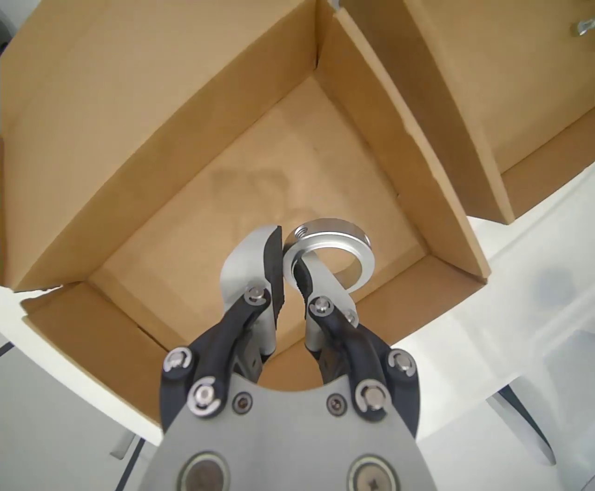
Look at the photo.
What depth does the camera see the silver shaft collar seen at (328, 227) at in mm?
around 109 millimetres
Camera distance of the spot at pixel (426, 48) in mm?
around 123 millimetres
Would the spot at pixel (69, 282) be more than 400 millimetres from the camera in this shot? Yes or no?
no
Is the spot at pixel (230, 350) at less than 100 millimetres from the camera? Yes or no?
yes
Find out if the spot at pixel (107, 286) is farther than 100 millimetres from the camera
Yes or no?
yes
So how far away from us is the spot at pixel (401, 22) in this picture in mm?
around 125 millimetres
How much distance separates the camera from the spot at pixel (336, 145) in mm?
around 194 millimetres
